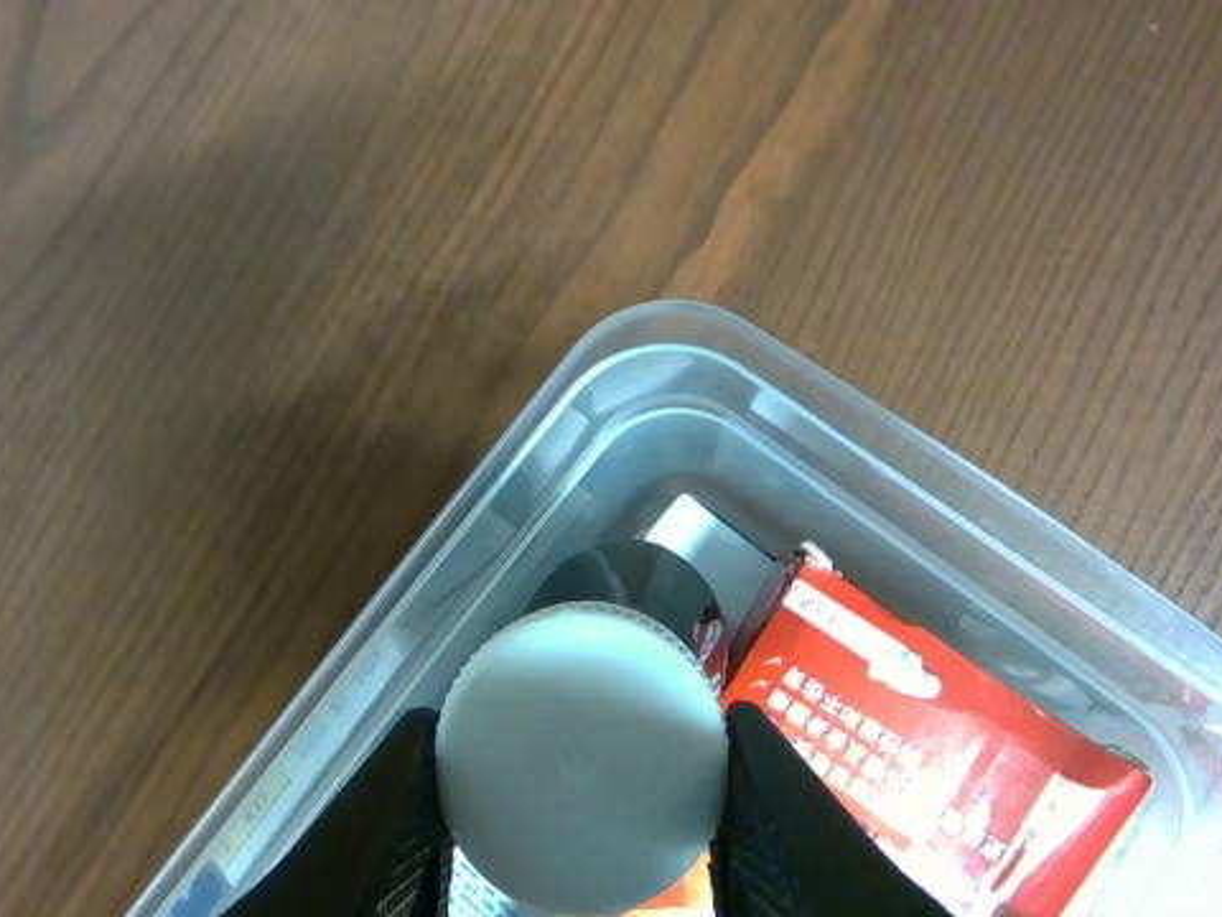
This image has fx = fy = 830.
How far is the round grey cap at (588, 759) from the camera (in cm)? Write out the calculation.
Actual size ≈ 2.9 cm
Edges: (436, 759), (724, 759)
Size in pixels = 724 − 436 = 288 px
Depth = focal length × actual size ÷ size in pixels = 830 × 2.9 ÷ 288 = 8.4 cm
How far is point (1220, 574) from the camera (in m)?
0.201
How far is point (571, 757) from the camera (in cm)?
8.3
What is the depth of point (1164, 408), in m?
0.209
